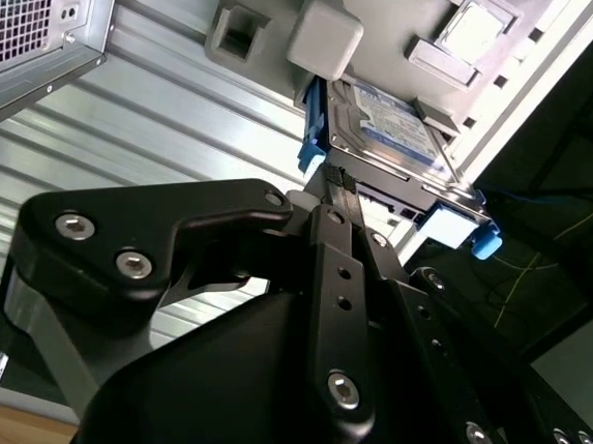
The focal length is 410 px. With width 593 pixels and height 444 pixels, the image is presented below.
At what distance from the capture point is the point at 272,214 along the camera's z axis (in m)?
0.114

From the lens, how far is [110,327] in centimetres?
7.1

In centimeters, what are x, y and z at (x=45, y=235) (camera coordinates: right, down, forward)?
(-4.2, 0.2, 6.8)

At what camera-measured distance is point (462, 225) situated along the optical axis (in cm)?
22.0

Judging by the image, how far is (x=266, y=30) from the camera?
11.04 inches

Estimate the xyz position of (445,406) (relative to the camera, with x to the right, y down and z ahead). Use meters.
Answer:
(0.026, 0.032, 0.070)

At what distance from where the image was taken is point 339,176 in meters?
0.161

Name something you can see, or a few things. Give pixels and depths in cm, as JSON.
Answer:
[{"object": "grey fixture plate", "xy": [387, 15], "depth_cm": 29.8}, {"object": "disk", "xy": [387, 127], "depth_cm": 25.5}]

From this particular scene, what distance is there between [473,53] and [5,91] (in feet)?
1.005

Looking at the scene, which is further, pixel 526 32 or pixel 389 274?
pixel 526 32

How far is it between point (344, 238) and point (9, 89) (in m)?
0.223

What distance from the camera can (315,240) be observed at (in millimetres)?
108

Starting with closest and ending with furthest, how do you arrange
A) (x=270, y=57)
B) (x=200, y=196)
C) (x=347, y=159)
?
(x=200, y=196)
(x=347, y=159)
(x=270, y=57)

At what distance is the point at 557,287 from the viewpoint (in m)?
1.496

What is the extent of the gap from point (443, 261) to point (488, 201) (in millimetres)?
281

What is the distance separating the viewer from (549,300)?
60.70 inches

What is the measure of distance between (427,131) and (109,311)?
26.9 centimetres
